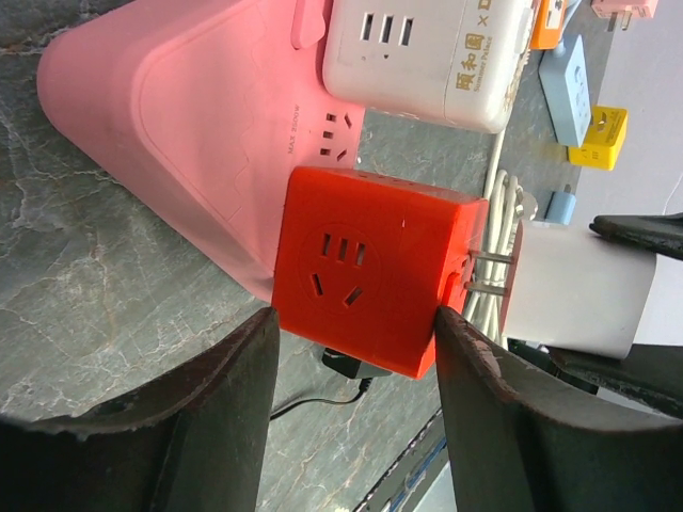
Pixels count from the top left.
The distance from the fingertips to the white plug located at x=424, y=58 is 80 mm.
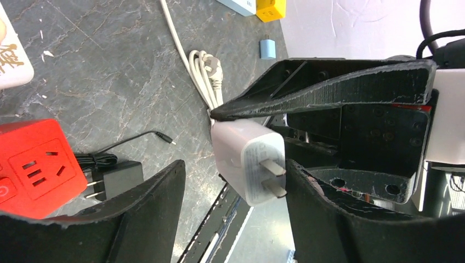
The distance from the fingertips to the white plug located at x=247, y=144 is 35 mm.
